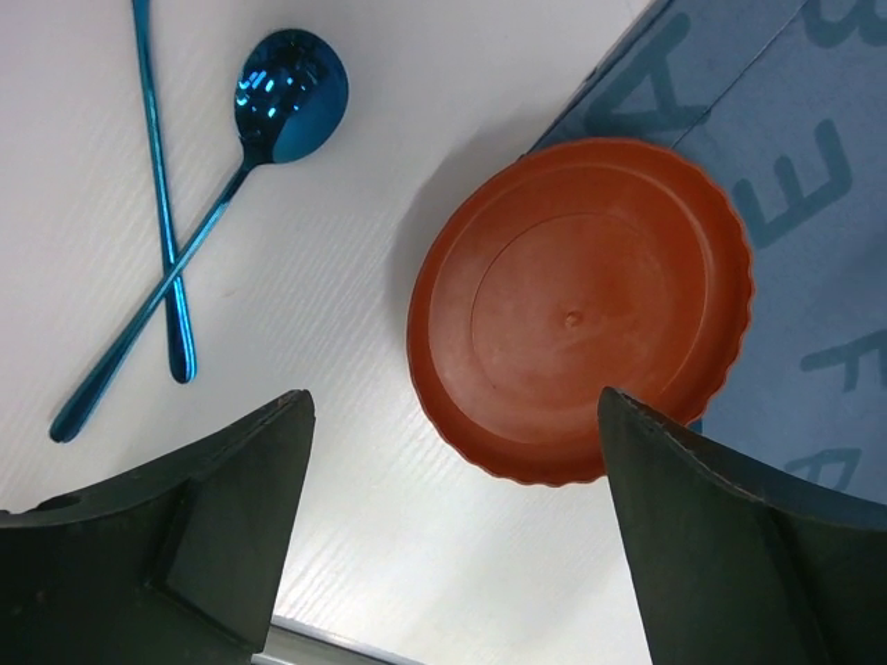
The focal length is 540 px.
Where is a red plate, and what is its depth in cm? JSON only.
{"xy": [592, 270], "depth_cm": 26.4}
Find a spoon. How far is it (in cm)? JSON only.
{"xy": [291, 96], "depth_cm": 19.8}
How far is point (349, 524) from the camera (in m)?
0.30
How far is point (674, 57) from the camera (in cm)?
23.6
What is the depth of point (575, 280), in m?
0.27
